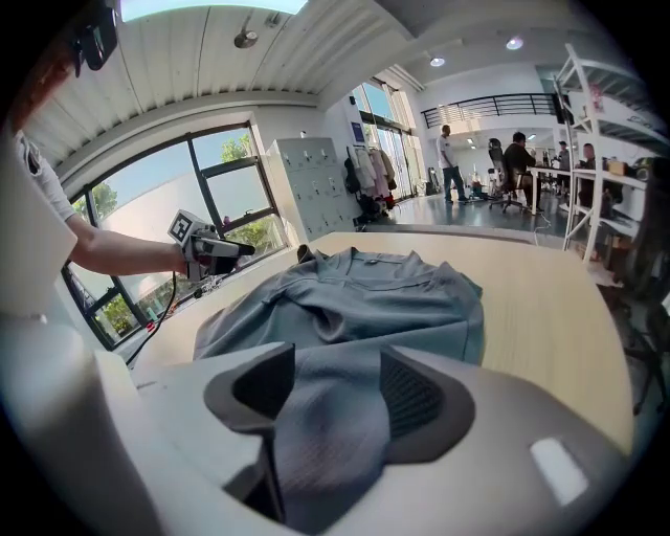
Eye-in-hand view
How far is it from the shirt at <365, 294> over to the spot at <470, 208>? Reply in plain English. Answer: That's roughly 3.42m.
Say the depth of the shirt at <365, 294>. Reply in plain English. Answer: Maybe 0.27m.
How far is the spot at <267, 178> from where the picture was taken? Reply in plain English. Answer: It's 2.13m away.
